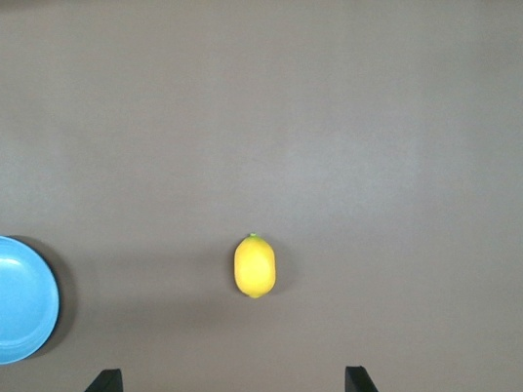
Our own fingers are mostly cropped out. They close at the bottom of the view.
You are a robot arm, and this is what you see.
the lemon at (254, 257) approach depth from the gripper tips:
35.7 centimeters
end effector lateral offset to the lemon at (254, 257):
Right by 0.6 centimeters
